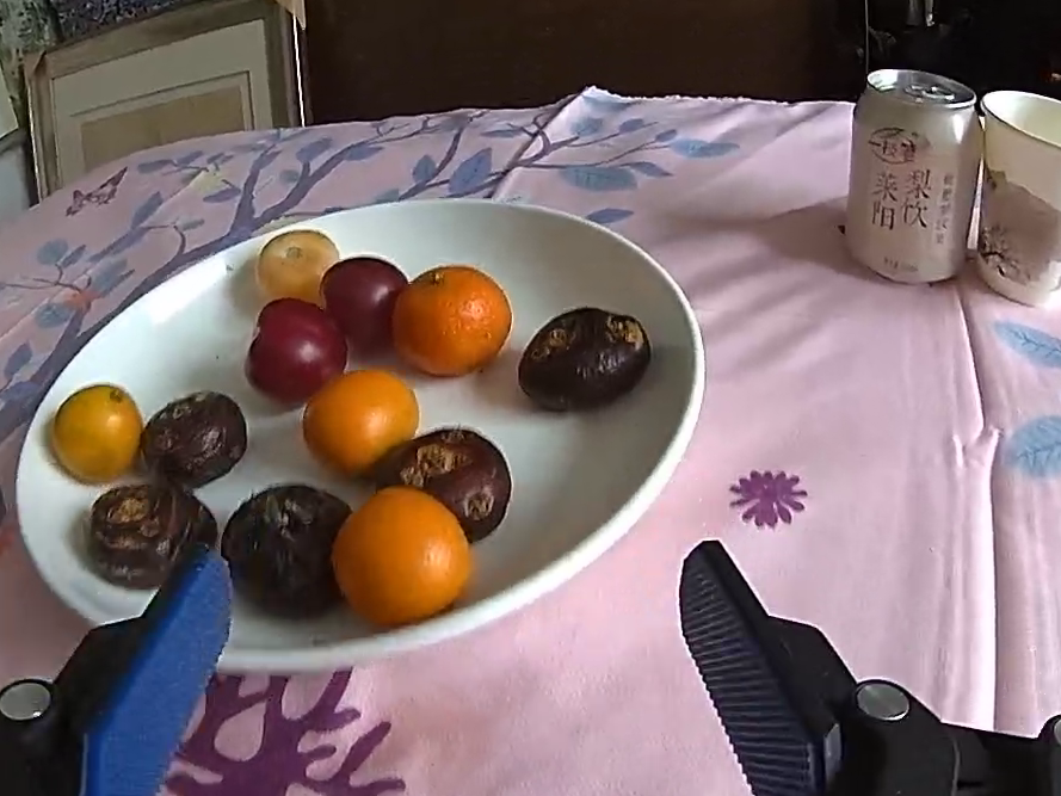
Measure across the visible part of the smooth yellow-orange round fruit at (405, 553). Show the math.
True size ≈ 3.5 cm
Edges: (340, 586), (460, 526)
Size in pixels = √((460 - 340)² + (586 - 526)²) = 134 px
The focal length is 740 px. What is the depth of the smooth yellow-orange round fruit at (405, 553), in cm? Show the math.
Distance = focal length × true size / size in pixels = 740 × 3.5 / 134 = 19.3 cm
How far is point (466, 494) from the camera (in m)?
0.21
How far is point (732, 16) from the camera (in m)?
0.92
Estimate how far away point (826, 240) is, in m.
0.34
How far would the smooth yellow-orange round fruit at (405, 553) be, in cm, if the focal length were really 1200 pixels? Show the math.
Distance = focal length × true size / size in pixels = 1200 × 3.5 / 134 = 31.3 cm
